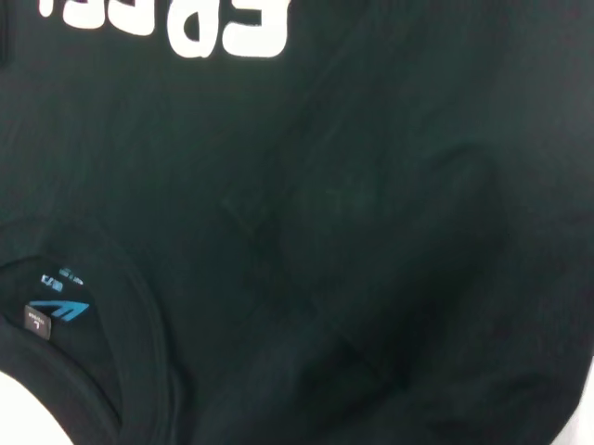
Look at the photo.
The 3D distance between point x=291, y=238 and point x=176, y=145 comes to three inches.
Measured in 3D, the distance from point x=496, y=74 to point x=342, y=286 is four inches.
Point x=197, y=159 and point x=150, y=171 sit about one inch from each other.
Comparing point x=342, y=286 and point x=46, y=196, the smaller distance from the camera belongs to point x=342, y=286.
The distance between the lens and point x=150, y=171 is eleven inches.
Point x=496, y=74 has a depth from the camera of eight inches.
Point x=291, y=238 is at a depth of nine inches.
